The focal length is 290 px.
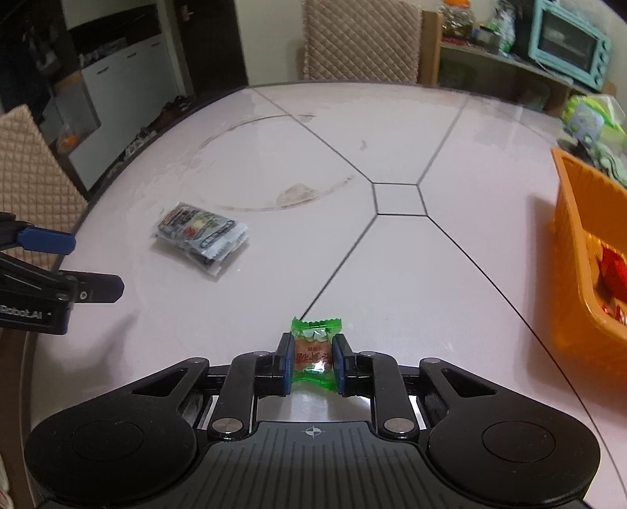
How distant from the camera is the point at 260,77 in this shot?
1.160m

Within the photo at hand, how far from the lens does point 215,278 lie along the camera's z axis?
0.214 metres

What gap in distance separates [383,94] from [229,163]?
1.000 feet

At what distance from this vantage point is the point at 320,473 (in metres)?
0.044

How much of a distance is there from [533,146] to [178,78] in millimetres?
3138

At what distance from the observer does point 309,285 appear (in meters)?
0.205

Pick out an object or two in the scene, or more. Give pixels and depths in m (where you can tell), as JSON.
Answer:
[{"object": "green candy", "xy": [316, 354], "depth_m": 0.138}, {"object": "orange basket", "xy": [576, 251]}, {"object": "teal oven", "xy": [570, 43]}, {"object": "tabletop", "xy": [392, 274], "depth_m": 0.206}, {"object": "small square inlay", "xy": [400, 199], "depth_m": 0.255}]

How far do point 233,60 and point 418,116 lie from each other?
2718mm

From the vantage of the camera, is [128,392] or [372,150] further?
[372,150]

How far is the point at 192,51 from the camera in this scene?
2.131 m

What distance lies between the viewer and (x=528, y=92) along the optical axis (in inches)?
33.46

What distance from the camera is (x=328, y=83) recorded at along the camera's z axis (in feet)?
1.552

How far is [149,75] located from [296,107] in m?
2.528

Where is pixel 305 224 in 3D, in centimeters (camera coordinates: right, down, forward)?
(-0.7, -3.8, 24.1)

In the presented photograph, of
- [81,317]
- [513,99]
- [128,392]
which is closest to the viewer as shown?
[128,392]

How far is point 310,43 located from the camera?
0.833m

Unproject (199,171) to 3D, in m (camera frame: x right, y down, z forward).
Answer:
(-0.132, -0.115, 0.308)

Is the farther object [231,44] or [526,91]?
[231,44]
